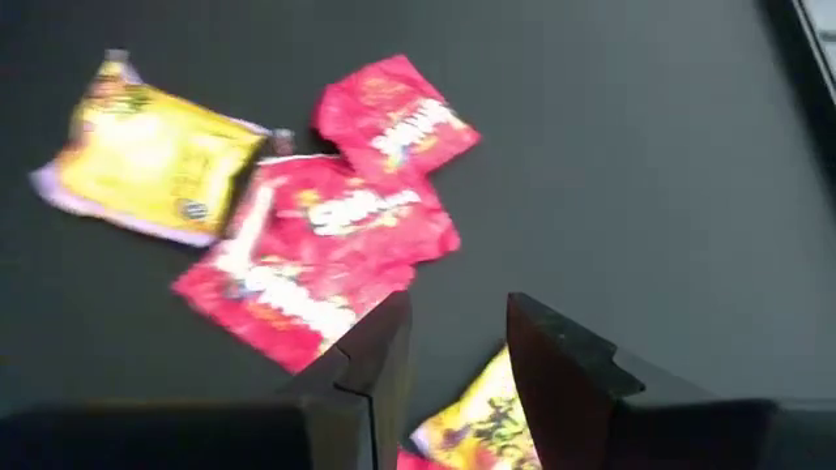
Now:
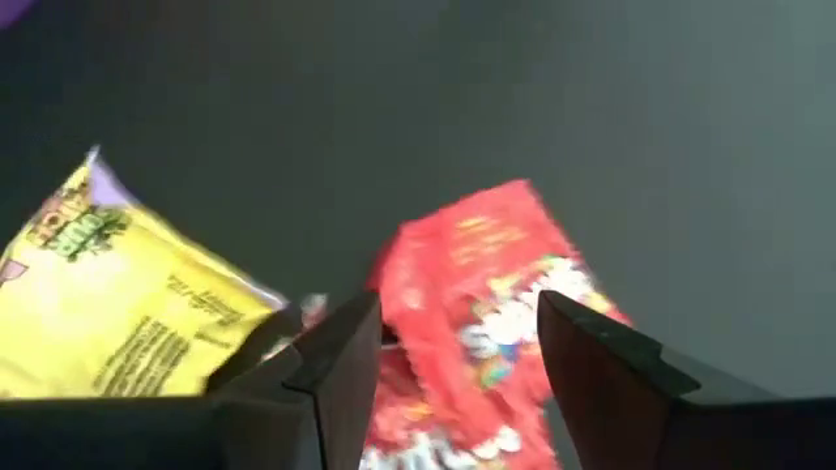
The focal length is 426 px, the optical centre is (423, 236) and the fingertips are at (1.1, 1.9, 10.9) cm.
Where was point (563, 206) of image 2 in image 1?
[431, 70]
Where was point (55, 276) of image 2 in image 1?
[116, 128]
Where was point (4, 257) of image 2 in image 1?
[77, 118]
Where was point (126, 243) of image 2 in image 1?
[156, 108]
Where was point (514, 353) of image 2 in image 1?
[408, 151]
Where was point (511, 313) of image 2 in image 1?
[403, 129]
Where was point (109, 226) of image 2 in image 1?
[140, 99]
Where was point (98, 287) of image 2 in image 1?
[149, 134]
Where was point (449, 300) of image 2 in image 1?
[365, 126]
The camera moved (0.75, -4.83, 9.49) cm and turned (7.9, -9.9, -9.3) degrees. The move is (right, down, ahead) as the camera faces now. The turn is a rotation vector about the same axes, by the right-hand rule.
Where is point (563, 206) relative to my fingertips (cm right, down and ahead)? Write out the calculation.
Same point in image 1: (431, 70)
Lens distortion: small
Corrected for the turn = (431, 70) rotated by (-7.9, 9.9, 9.3) degrees = (525, 141)
Disparity in y = 141 - 206 = -65 px
Pixels from centre = 141 - 236 = -95 px
Depth = (focal length * move down - pixels from centre * move ahead) / disparity = (426 * (-4.83) - (-95) * 9.49) / (-65) = (-2057.58 - (-901.55)) / (-65) = -1156.03 / (-65) = 17.8 cm
Right of the camera = (x - centre x) * depth / focal length = (563 - 423) * 17.8 / 426 = 5.8 cm
Down from the camera = (y - centre y) * depth / focal length = (206 - 236) * 17.8 / 426 = -1.3 cm
Offset = (right, down, depth) - fingertips = (5.8, -1.3, 17.8) - (1.1, 1.9, 10.9) = (4.7, -3.2, 6.9) cm
Would the fingertips close on that exact spot? no
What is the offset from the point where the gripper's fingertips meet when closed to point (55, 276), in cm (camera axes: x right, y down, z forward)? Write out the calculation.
Same point in image 1: (116, 128)
Lens distortion: small
Corrected for the turn = (116, 128) rotated by (-7.9, 9.9, 9.3) degrees = (237, 159)
Disparity in x = 237 - 55 = 182 px
Pixels from centre = 237 - 423 = -186 px
Depth = (focal length * move right - pixels from centre * move ahead) / disparity = (426 * 0.75 - (-186) * 9.49) / 182 = (319.5 - (-1765.14)) / 182 = 2084.64 / 182 = 11.5 cm
Right of the camera: about -10.1 cm
Down from the camera: about 1.1 cm
Offset = (right, down, depth) - fingertips = (-10.1, 1.1, 11.5) - (1.1, 1.9, 10.9) = (-11.2, -0.8, 0.6) cm
Would the fingertips close on that exact spot? no
